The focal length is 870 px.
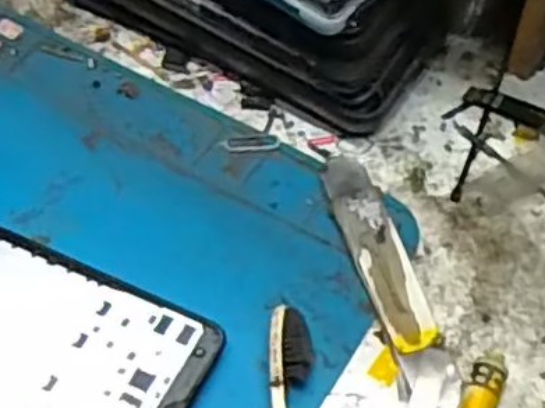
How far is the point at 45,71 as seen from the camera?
421 mm

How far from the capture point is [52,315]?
1.095ft

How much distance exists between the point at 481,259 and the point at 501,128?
0.07 metres

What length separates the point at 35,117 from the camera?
1.324 feet

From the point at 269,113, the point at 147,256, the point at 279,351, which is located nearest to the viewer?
the point at 279,351

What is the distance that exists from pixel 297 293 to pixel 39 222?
114 mm

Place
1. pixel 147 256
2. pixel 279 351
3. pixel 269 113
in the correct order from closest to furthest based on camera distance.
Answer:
pixel 279 351, pixel 147 256, pixel 269 113

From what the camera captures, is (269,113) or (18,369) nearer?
(18,369)

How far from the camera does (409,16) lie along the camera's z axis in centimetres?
37.8

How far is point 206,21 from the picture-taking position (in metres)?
0.39

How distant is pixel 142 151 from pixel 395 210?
0.11m

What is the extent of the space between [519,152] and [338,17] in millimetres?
110

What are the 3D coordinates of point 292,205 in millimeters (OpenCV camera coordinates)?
(8, 1, 368)

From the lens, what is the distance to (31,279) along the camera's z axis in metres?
0.34

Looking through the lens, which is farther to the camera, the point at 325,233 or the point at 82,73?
the point at 82,73

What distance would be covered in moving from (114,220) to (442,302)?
140mm

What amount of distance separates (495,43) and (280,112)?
0.11m

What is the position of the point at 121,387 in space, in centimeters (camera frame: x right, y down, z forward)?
(-5.4, 6.6, 31.6)

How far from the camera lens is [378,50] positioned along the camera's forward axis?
1.186 ft

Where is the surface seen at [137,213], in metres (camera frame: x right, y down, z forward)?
(-0.057, 0.004, 0.371)

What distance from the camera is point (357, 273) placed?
13.65 inches

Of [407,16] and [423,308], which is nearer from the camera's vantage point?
[423,308]

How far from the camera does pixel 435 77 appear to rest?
41.2 centimetres
